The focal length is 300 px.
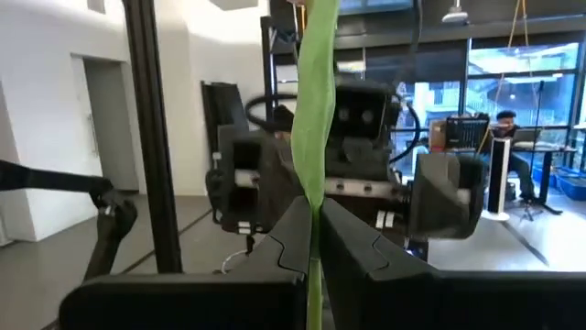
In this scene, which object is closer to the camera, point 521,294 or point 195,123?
point 521,294

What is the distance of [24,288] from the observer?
8.254ft

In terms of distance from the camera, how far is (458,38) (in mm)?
4342

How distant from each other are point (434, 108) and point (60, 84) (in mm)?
5082

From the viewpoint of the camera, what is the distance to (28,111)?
320.2cm

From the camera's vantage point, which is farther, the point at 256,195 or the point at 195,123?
the point at 195,123

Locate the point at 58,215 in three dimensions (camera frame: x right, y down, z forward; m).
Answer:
(-2.819, 0.658, 3.561)

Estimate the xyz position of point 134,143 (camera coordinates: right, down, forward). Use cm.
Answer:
(-244.3, -27.9, 460.4)

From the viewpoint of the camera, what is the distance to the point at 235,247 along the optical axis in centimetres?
306.5

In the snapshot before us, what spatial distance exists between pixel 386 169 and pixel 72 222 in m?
4.591

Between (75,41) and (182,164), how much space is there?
207.7 cm

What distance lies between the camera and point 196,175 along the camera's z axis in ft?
15.238

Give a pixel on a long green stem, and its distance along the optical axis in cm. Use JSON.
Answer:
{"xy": [315, 92], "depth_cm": 10.5}

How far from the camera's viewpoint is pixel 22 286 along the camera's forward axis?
253.2cm

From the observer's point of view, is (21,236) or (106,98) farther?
(106,98)

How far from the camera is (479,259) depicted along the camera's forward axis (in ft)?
8.853

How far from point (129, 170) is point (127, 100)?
1.089m

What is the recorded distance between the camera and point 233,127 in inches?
173.74
